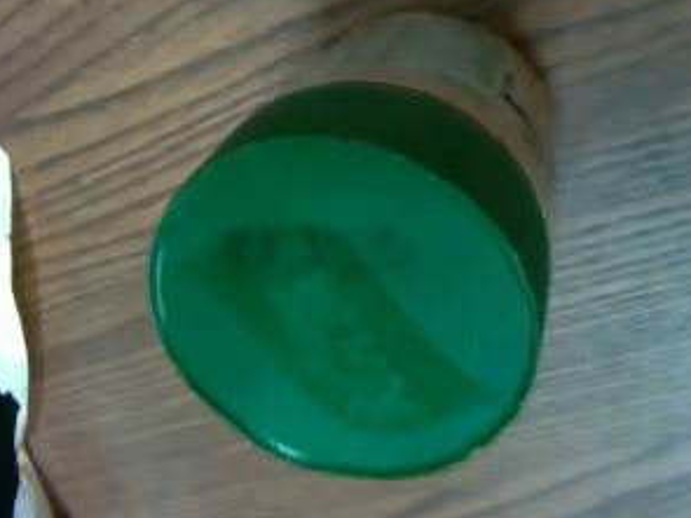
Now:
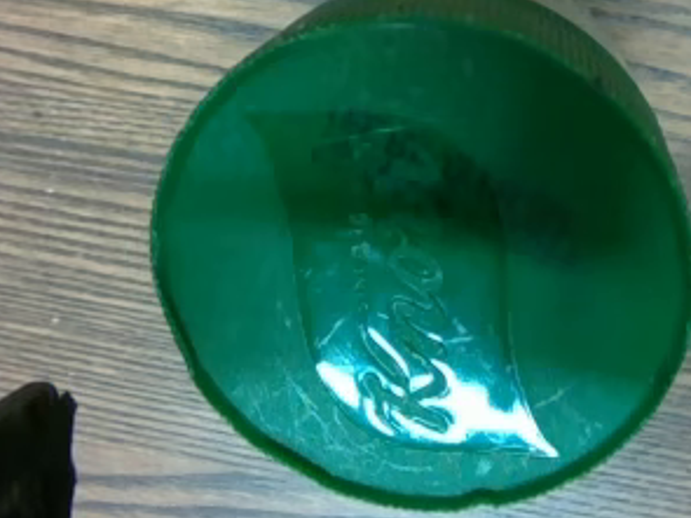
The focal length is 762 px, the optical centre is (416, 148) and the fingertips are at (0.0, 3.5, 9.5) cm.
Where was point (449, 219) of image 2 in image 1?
[328, 270]
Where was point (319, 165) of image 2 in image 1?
[235, 274]
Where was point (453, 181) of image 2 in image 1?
[313, 245]
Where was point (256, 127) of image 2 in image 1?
[187, 269]
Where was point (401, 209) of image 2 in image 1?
[298, 278]
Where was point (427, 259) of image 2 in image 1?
[335, 300]
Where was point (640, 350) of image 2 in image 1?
[502, 296]
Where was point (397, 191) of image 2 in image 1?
[288, 268]
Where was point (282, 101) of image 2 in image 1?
[191, 245]
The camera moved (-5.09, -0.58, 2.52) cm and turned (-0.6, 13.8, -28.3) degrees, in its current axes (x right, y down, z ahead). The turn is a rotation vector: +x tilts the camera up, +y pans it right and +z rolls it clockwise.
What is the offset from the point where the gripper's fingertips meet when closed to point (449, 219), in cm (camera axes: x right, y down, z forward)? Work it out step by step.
In image 1: (328, 270)
Lens distortion: small
With the camera's turn undone = (328, 270) rotated by (0.6, -13.8, 28.3) degrees = (91, 163)
Shift in x = 91 - 449 = -358 px
Pixels from centre = 91 - 416 = -325 px
Depth = (focal length * move right - pixels from centre * move ahead) / shift = (762 * (-5.09) - (-325) * 2.52) / (-358) = (-3878.58 - (-819)) / (-358) = -3059.58 / (-358) = 8.5 cm
Right of the camera = (x - centre x) * depth / focal length = (449 - 416) * 8.5 / 762 = 0.4 cm
Down from the camera = (y - centre y) * depth / focal length = (219 - 148) * 8.5 / 762 = 0.8 cm
From the fingertips = (right, down, depth) - fingertips = (0.4, 0.8, 8.5) - (0.0, 3.5, 9.5) = (0.4, -2.7, -1.0) cm
Between the fingers? no
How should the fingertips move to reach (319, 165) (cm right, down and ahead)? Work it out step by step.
In image 1: (235, 274)
Lens distortion: small
With the camera's turn undone = (235, 274) rotated by (0.6, -13.8, 28.3) degrees = (-9, 120)
Shift in x = -9 - 319 = -328 px
Pixels from centre = -9 - 416 = -425 px
Depth = (focal length * move right - pixels from centre * move ahead) / shift = (762 * (-5.09) - (-425) * 2.52) / (-328) = (-3878.58 - (-1071)) / (-328) = -2807.58 / (-328) = 8.6 cm
Right of the camera = (x - centre x) * depth / focal length = (319 - 416) * 8.6 / 762 = -1.1 cm
Down from the camera = (y - centre y) * depth / focal length = (165 - 148) * 8.6 / 762 = 0.2 cm
From the fingertips = (right, down, depth) - fingertips = (-1.1, 0.2, 8.6) - (0.0, 3.5, 9.5) = (-1.1, -3.3, -0.9) cm
Between the fingers? no
